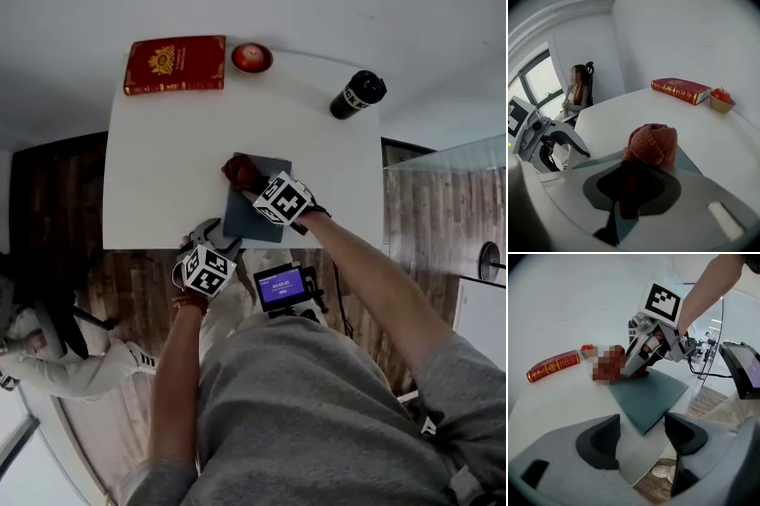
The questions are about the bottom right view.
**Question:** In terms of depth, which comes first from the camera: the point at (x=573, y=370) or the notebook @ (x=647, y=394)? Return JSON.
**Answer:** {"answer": "notebook @ (x=647, y=394)"}

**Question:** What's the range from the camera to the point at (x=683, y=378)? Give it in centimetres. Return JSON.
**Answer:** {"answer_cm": 22.2}

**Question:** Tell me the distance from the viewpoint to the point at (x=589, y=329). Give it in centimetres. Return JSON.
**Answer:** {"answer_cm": 41.6}

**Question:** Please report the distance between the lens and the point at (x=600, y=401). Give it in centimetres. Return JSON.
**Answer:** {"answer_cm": 14.4}

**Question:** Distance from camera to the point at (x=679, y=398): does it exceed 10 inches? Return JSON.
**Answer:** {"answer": false}

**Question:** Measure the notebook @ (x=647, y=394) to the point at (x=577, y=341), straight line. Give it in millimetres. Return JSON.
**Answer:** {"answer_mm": 561}

